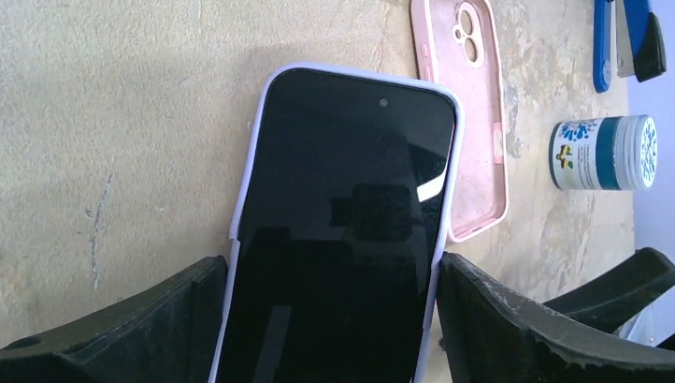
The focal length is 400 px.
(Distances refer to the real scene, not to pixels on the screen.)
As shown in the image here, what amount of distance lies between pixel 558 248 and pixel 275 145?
0.340m

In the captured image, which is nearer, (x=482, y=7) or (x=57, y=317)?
(x=57, y=317)

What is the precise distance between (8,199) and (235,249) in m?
0.064

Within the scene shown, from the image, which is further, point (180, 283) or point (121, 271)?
point (121, 271)

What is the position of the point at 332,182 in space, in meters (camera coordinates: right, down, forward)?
(-0.002, -0.003, 0.140)

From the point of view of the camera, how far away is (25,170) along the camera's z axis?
117mm

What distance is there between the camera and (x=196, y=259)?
0.149 metres

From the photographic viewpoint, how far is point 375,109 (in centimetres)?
14.1

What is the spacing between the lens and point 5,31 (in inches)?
4.47

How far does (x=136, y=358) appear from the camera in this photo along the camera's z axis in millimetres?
82

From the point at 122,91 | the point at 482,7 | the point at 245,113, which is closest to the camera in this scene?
the point at 122,91

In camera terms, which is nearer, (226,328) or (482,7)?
(226,328)

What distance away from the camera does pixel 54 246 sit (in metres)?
0.121

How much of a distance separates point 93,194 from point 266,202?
0.174ft

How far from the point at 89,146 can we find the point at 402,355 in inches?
4.79

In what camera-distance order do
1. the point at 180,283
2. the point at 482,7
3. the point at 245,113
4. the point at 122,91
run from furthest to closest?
the point at 482,7
the point at 245,113
the point at 122,91
the point at 180,283

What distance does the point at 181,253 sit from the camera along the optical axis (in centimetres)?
14.5

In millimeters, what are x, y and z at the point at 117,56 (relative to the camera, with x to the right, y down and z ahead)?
(-70, -43, 131)

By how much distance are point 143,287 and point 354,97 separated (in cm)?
9.7

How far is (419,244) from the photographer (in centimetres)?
13.9

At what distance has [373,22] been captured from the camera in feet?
0.676

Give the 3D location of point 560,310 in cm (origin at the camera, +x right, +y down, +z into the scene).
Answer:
(12.0, 6.4, 20.8)

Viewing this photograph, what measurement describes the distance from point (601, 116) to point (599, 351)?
49.0 centimetres
